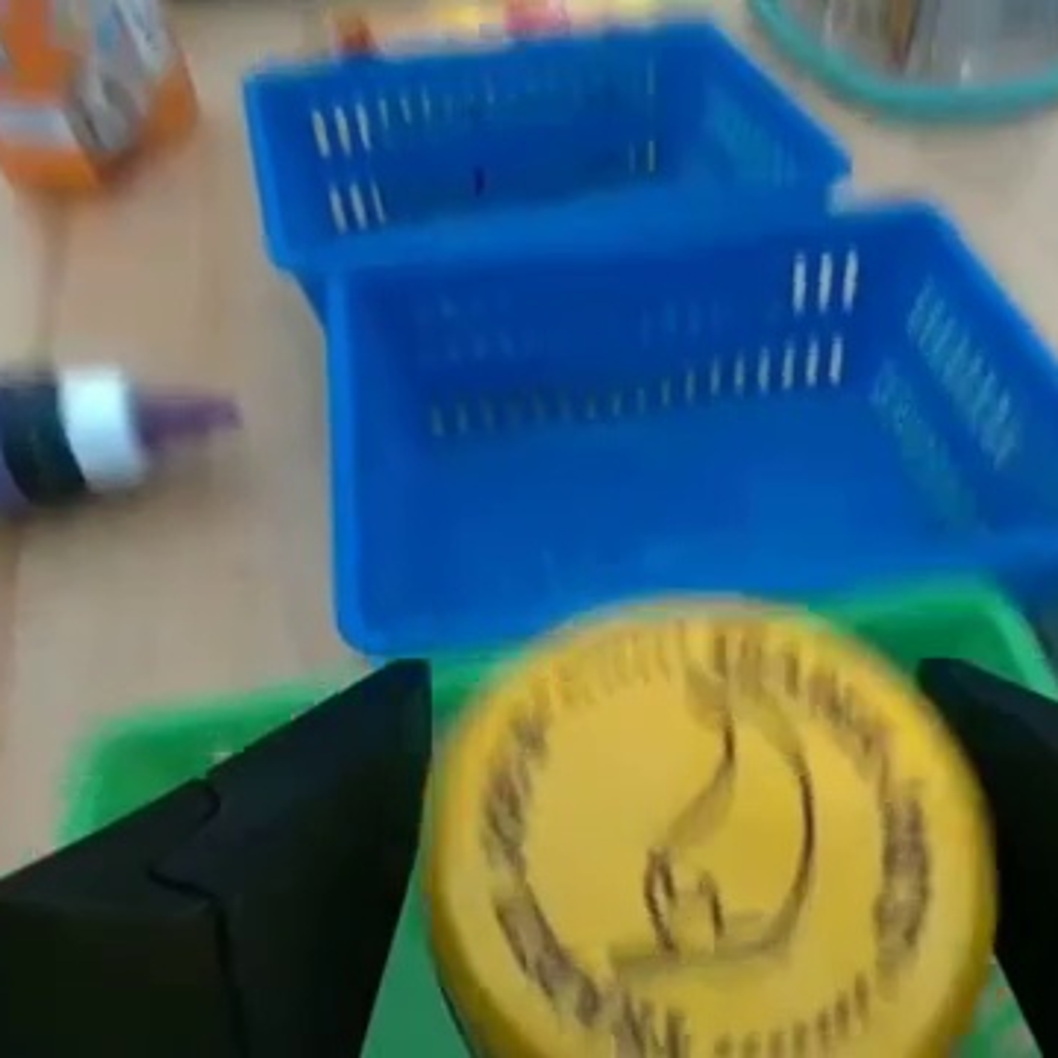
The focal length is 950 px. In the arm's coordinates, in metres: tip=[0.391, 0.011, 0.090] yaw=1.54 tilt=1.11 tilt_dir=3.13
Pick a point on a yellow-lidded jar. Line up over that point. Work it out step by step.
Yellow-lidded jar: at (706, 830)
Going straight down, the gripper lands at: (657, 969)
Offset right in the image ≈ 0.001 m
Offset up in the image ≈ -0.029 m (measured in the arm's xy plane; from this camera angle, the point appears above the landing spot)
Image right, in the arm's axes = (cos(yaw), sin(yaw)) = (cos(1.54), sin(1.54)) = (0.031, 1.000)
Image up, in the arm's axes = (-sin(yaw), cos(yaw)) = (-1.000, 0.031)
Move = offset right × image right + offset up × image up = 0.001 × (0.031, 1.000) + (-0.029) × (-1.000, 0.031) = (0.029, 0.000) m
New position = tip + move = (0.391, 0.011) + (0.029, 0.000) = (0.420, 0.011) m
Distance to move = √(0.029² + 0.000²) = 0.029 m
Lined up before moving (within 0.02 m)? 0.029 ≥ 0.02, so no
